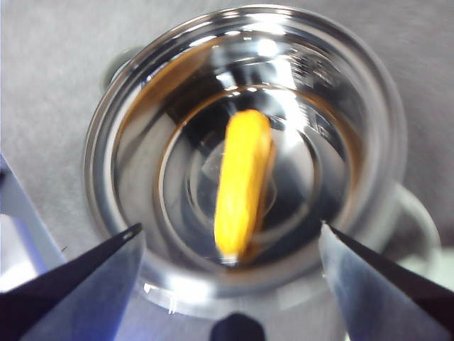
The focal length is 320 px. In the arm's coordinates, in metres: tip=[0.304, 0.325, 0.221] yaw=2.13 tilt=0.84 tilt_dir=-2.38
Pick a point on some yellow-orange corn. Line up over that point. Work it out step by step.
Yellow-orange corn: at (244, 181)
Where the gripper would land: (257, 263)
Gap right in the picture ≈ -0.014 m
Gap up in the picture ≈ 0.071 m
Picture right, in the arm's axes = (cos(yaw), sin(yaw)) = (cos(2.13), sin(2.13)) = (-0.531, 0.848)
Picture up, in the arm's axes = (-sin(yaw), cos(yaw)) = (-0.848, -0.531)
Move = gap right × picture right + gap up × picture up = -0.014 × (-0.531, 0.848) + 0.071 × (-0.848, -0.531) = (-0.053, -0.050) m
Goal = tip + move = (0.304, 0.325) + (-0.053, -0.050) = (0.251, 0.275) m
Distance to move = √((-0.053)² + (-0.050)²) = 0.073 m
Lined up before the move (within 0.02 m)? 0.073 ≥ 0.02, so no
